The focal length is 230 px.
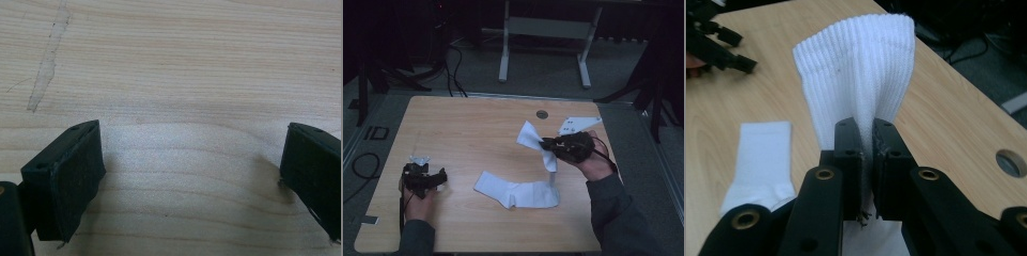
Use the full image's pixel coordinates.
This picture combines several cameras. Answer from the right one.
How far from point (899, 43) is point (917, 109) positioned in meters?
0.297

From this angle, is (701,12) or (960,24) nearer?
(701,12)

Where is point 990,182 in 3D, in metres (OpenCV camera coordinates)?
(0.195, 0.079, 0.354)

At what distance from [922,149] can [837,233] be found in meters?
0.333

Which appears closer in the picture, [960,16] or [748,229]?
[748,229]

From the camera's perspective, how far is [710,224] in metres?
0.255

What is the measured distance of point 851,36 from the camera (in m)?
0.117

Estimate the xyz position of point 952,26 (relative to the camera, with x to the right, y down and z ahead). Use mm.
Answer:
(658, -703, 1658)

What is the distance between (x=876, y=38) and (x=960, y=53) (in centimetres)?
178.4

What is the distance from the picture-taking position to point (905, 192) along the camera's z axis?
7.7 centimetres

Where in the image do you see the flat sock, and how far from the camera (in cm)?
(762, 160), 30.5 cm

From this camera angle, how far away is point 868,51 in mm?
113

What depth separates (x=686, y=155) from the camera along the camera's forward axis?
293 mm

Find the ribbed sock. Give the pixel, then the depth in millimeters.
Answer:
(861, 74), 108 millimeters

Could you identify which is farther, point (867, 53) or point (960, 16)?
point (960, 16)

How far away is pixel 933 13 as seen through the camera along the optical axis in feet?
5.484

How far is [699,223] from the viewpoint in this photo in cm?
25.3

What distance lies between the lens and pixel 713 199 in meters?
0.269

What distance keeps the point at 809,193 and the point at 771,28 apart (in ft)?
1.645
